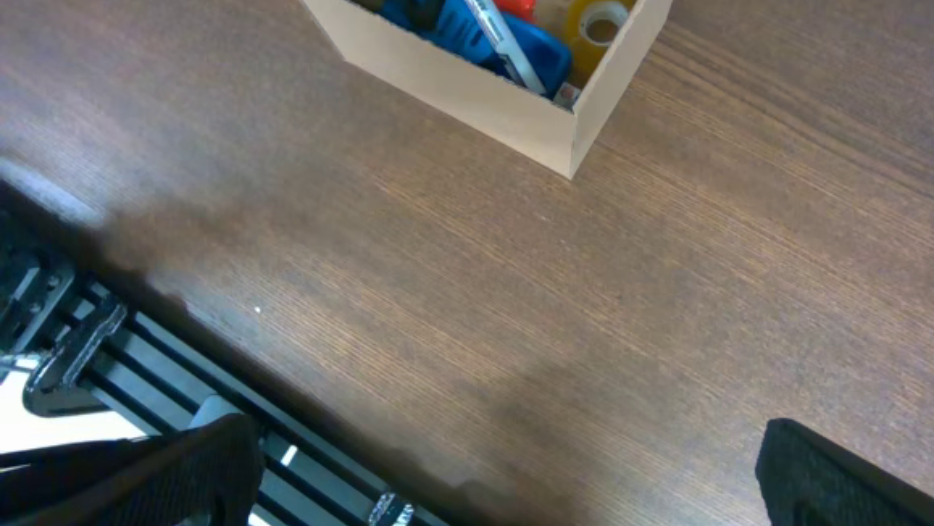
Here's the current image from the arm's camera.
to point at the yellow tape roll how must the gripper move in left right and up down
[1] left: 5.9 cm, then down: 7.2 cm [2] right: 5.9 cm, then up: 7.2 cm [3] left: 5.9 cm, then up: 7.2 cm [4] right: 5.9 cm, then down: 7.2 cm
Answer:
2
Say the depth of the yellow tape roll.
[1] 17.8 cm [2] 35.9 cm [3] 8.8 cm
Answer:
2
